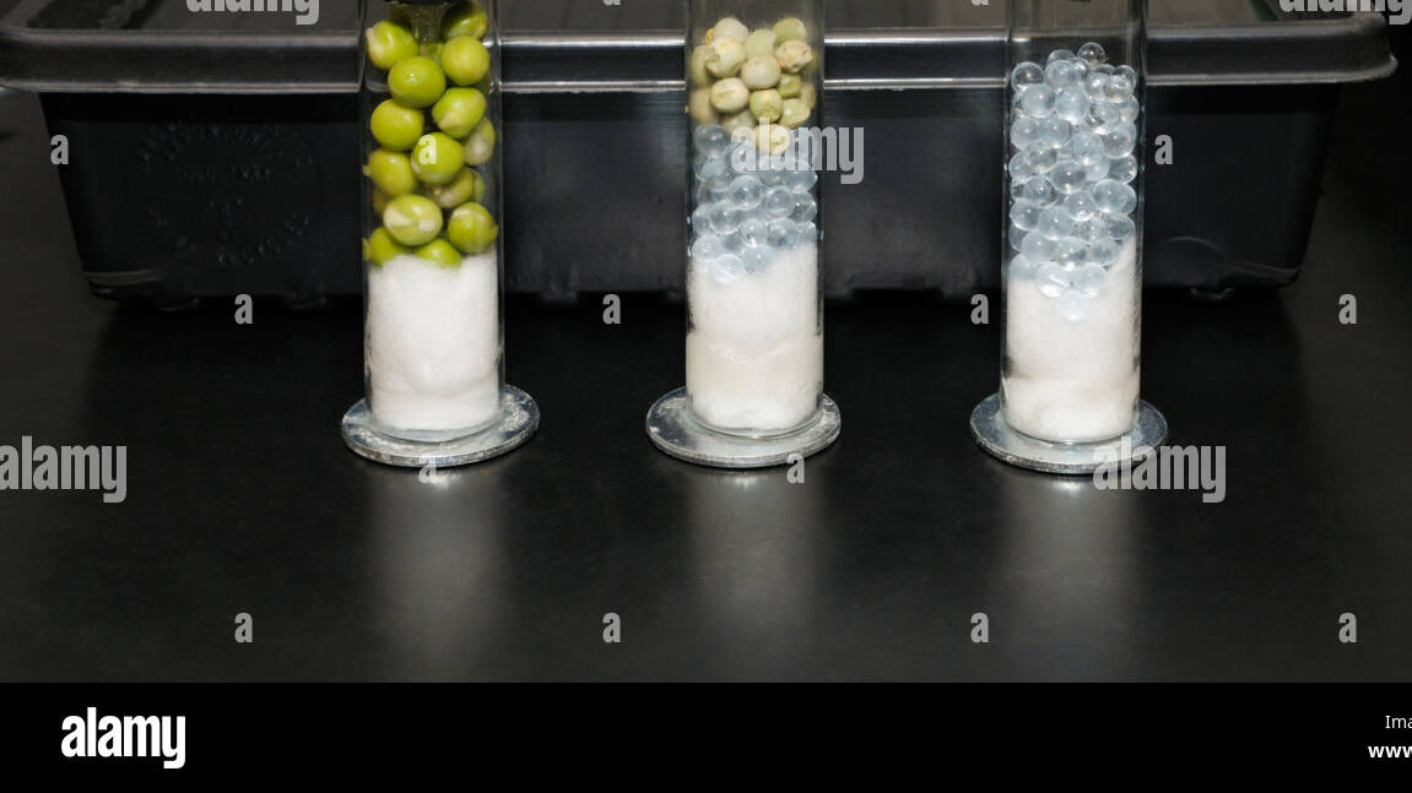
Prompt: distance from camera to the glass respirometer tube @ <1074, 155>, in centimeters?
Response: approximately 58 cm

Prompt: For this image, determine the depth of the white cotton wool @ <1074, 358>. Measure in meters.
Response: approximately 0.59 m

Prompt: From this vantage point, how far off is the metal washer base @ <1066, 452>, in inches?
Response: approximately 23 in

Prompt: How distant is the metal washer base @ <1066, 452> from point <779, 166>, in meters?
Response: approximately 0.08 m

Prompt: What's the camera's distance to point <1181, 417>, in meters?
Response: approximately 0.62 m

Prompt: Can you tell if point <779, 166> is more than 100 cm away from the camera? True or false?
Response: false

